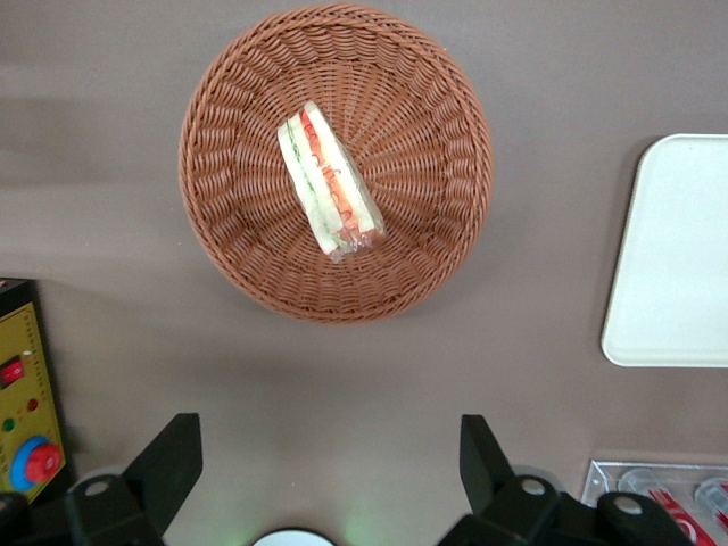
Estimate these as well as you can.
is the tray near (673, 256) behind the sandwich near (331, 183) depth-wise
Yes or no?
yes
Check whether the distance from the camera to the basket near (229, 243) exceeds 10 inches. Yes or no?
yes
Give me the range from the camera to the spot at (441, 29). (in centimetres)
41.7 centimetres
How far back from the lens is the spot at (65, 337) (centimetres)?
53.0 centimetres
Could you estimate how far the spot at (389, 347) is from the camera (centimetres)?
53.2 centimetres
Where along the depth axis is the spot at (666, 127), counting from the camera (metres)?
0.447 metres
